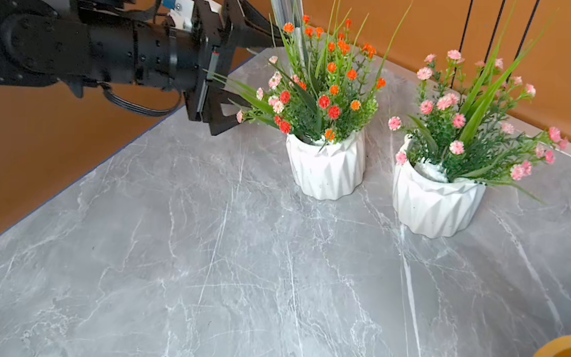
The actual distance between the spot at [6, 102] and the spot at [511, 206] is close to 24.1 inches.
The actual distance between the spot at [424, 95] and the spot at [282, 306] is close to 9.1 inches.
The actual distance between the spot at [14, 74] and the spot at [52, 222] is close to 10.5 inches.
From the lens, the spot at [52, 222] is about 18.6 inches away.
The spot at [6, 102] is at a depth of 18.0 inches.
